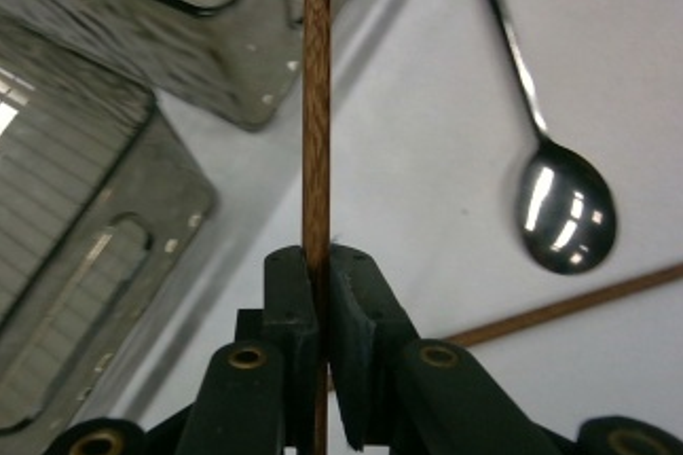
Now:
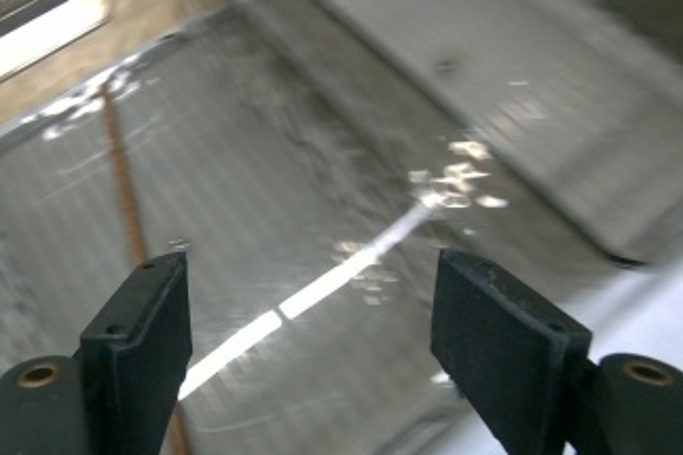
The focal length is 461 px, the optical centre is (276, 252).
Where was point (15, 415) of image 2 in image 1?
on the gripper
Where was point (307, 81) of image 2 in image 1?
out of view
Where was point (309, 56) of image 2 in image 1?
out of view
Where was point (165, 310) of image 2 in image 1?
on the gripper
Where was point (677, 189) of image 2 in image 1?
out of view
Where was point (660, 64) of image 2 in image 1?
out of view
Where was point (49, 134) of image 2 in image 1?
out of view
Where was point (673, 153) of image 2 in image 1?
out of view
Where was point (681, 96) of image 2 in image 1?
out of view
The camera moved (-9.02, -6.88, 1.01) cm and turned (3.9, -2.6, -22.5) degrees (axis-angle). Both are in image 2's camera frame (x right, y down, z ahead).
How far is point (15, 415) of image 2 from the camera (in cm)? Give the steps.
In image 1: it moves with the camera, so can't triangulate
Depth ~ 5.7 cm
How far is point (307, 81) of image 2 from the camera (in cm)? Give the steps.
In image 1: out of view, so can't triangulate
Depth ~ 17.5 cm
